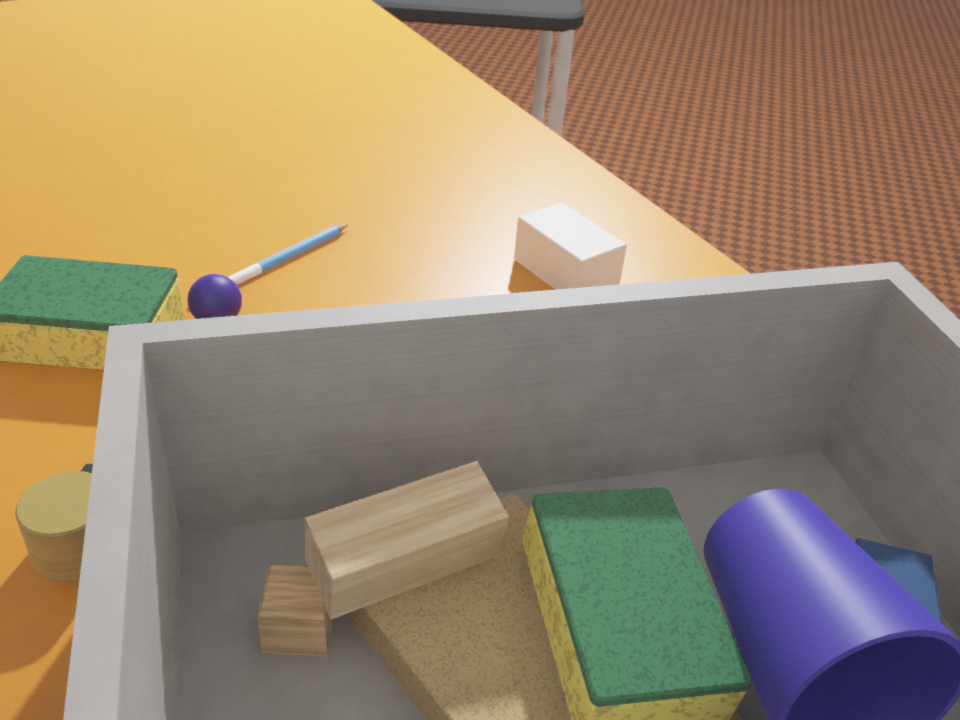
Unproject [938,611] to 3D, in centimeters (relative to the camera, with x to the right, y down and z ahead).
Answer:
(19.6, 10.7, 40.1)

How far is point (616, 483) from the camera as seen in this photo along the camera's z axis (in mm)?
505

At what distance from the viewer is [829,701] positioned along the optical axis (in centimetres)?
37.2

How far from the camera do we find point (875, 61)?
283.2cm

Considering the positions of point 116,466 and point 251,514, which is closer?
point 116,466

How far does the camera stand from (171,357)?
0.395m

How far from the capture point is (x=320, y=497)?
1.530ft

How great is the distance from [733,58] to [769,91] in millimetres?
246

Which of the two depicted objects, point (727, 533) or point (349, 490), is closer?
point (727, 533)

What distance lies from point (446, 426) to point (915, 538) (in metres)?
0.238

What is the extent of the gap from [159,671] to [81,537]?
0.341ft

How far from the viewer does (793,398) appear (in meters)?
0.503

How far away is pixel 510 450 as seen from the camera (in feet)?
1.566

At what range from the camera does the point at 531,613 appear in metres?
0.407

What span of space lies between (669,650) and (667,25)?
291.2 centimetres

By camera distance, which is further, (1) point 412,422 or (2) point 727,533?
(1) point 412,422

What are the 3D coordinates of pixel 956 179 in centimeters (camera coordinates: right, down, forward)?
(112.9, -42.8, 222.3)
